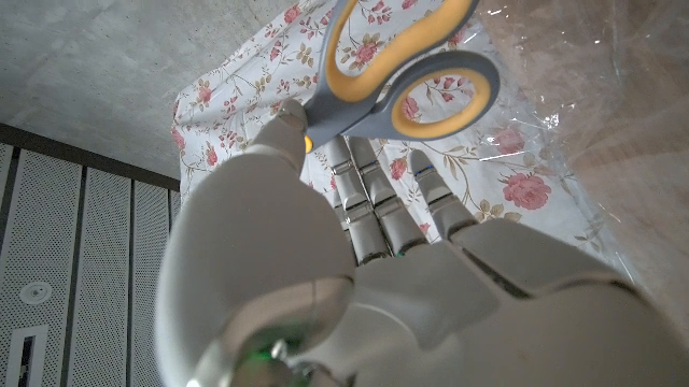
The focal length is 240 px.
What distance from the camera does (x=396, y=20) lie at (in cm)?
58.6

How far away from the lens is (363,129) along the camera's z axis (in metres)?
0.14

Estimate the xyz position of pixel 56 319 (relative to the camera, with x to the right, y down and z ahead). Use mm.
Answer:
(-1054, 411, 895)

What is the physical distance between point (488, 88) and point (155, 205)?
1.72m

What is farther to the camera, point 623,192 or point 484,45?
point 484,45

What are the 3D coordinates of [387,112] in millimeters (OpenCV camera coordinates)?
(25, -42, 123)

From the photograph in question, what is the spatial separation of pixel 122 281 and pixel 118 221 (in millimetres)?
276

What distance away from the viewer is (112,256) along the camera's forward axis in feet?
3.67

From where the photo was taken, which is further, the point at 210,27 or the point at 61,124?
the point at 61,124

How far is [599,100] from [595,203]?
5.93 inches

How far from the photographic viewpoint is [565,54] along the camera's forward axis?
28.5 cm

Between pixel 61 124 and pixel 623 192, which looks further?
pixel 61 124

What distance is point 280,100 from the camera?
26.64 inches

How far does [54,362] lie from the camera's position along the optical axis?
33.61 inches

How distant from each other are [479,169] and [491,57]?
213 millimetres

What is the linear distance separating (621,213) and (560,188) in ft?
0.30

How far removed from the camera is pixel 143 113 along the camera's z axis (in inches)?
42.30

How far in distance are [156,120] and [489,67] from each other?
1408 millimetres

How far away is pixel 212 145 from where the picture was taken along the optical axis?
720 mm

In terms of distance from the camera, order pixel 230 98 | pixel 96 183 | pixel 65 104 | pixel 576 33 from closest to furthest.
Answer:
pixel 576 33
pixel 230 98
pixel 65 104
pixel 96 183

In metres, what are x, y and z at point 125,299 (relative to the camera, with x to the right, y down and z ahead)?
(-0.983, 0.421, 1.103)

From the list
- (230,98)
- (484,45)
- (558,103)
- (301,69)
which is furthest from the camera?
(230,98)

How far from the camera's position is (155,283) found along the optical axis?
1.24 m
